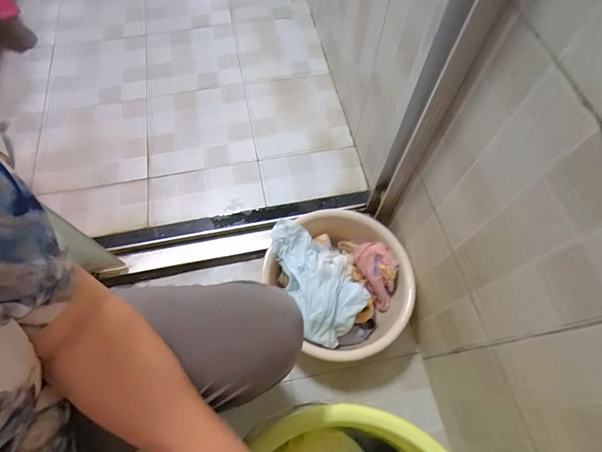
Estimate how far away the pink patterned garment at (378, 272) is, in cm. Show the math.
Endpoints: (357, 246), (387, 309)
Actual size ~ 15.9 cm
Size in pixels = sqrt((387 - 357)**2 + (309 - 246)**2) = 70 px
Focal length ~ 340 px
Distance = focal length * actual size / size in pixels = 340 * 15.9 / 70 = 77.2 cm
